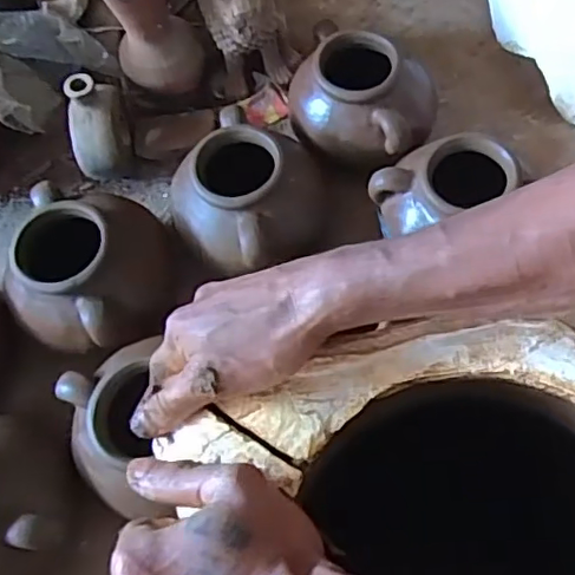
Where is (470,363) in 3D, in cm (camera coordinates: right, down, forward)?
(10.4, 4.2, 37.0)

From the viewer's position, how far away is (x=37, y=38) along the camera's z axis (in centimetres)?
131.0

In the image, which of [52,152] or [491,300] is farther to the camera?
[52,152]

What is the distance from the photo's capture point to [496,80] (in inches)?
52.45

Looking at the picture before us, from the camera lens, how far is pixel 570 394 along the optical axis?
0.356m

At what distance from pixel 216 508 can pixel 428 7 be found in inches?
53.82

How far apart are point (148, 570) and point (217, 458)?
0.066 meters

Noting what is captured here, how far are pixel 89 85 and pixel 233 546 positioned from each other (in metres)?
1.055

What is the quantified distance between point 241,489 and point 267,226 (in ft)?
2.565

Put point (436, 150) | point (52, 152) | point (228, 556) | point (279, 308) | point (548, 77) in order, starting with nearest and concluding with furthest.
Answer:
point (228, 556) < point (279, 308) < point (436, 150) < point (548, 77) < point (52, 152)

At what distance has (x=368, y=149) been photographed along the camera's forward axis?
117.4cm

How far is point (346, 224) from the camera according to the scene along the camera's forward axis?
1.155 m

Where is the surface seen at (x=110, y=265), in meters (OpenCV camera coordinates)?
(-0.286, -0.041, 1.111)

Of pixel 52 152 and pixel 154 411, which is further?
pixel 52 152

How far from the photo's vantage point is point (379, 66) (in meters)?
1.174

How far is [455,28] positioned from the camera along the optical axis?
1.391 meters

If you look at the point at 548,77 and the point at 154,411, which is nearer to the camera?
the point at 154,411

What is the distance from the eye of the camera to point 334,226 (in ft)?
3.766

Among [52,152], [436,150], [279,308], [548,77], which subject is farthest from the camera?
[52,152]

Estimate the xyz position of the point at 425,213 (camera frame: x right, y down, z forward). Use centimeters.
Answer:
(22.7, -12.2, 105.3)

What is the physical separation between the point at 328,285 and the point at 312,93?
93.0cm

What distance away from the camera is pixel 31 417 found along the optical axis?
1097 millimetres

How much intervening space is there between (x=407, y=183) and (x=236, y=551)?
0.843 m
